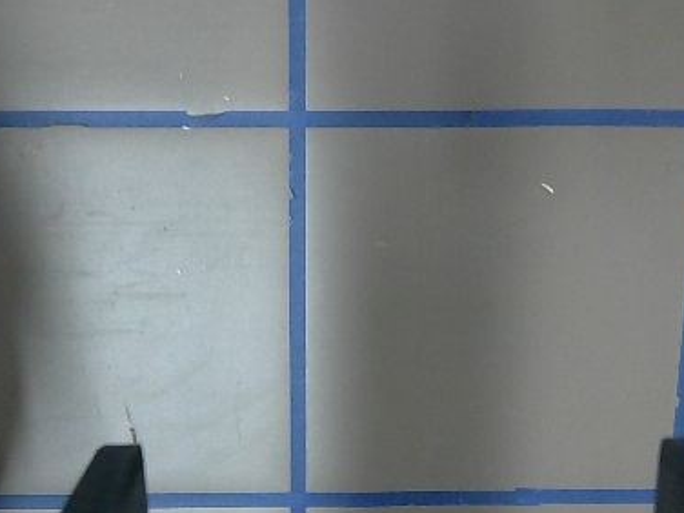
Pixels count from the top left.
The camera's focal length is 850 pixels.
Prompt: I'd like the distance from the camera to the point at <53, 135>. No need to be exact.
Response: ~485 millimeters

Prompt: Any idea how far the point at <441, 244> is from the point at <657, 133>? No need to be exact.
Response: ~140 millimeters

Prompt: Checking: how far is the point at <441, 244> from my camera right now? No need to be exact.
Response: ~502 millimeters

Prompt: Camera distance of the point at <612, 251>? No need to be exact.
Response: ~505 millimeters

